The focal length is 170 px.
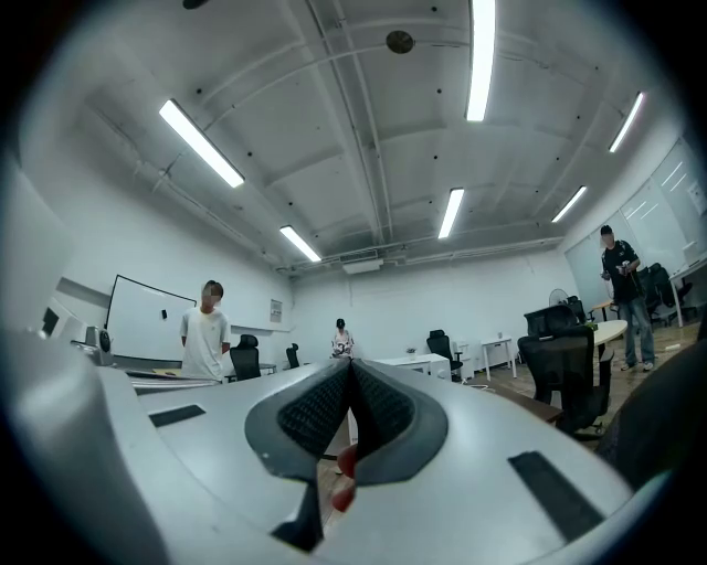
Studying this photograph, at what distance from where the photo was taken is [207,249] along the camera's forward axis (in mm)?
2469

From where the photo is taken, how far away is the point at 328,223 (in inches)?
137.75

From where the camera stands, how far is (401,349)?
3774 millimetres

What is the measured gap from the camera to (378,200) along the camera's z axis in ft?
10.143

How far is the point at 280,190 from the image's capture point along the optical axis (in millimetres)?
2520

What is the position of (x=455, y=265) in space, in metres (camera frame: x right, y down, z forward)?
(2.671, -0.398, 3.990)

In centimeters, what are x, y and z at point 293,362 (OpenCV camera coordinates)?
(-144.1, 195.1, 360.9)

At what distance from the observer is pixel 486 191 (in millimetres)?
2866

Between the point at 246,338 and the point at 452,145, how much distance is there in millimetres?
4354

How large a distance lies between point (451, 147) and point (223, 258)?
4.588m

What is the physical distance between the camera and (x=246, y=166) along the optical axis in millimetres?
1872

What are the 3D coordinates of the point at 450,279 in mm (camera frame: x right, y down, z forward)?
(2457, -19, 3930)

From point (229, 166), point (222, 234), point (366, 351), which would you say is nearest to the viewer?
point (229, 166)

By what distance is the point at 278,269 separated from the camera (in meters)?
4.357

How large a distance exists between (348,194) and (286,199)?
1.124 metres

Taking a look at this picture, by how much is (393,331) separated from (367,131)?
4004mm

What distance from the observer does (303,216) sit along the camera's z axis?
3201mm

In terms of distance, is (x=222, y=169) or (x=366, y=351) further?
(x=366, y=351)

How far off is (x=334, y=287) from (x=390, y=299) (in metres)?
1.639

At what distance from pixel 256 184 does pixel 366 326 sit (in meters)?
3.786

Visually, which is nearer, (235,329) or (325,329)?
(235,329)

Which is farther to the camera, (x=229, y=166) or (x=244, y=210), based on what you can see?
(x=244, y=210)

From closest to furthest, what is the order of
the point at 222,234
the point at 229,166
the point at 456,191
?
the point at 229,166 < the point at 456,191 < the point at 222,234
